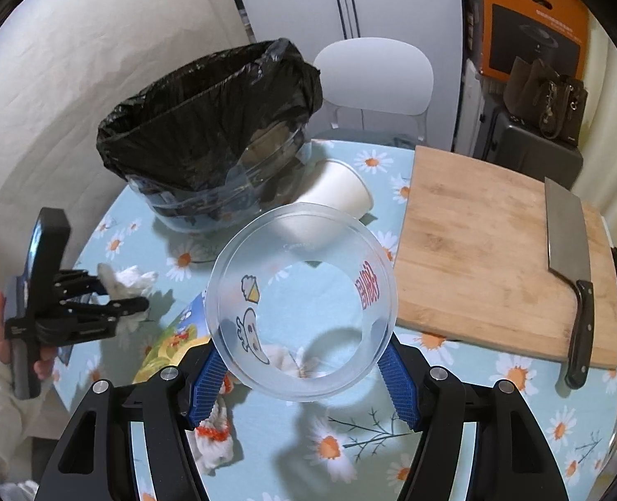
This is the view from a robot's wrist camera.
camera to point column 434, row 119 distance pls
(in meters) 1.059 m.
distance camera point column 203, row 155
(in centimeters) 18.7 cm.
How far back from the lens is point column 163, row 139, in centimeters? 16.3 cm.
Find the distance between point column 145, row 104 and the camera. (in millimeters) 259 mm.
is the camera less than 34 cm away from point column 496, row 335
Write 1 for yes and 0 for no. 1
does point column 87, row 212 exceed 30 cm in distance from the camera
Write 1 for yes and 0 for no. 1
